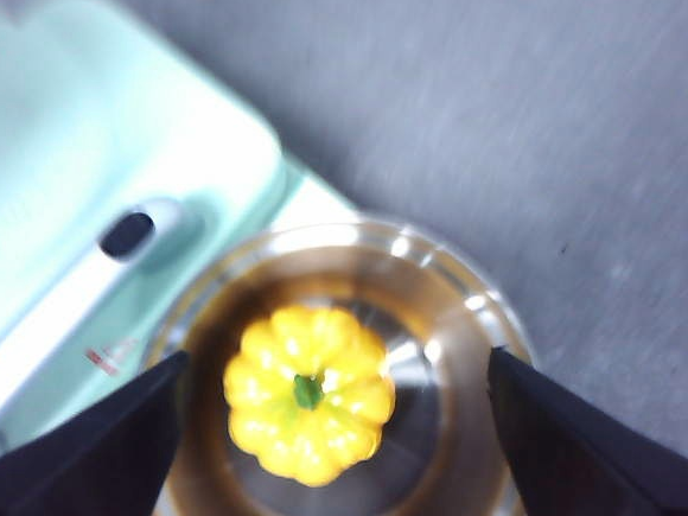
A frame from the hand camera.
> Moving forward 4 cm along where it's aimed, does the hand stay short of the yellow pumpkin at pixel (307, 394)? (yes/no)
yes
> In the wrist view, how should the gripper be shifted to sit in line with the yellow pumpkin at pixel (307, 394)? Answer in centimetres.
1.4 cm left and 7.4 cm down, roughly.
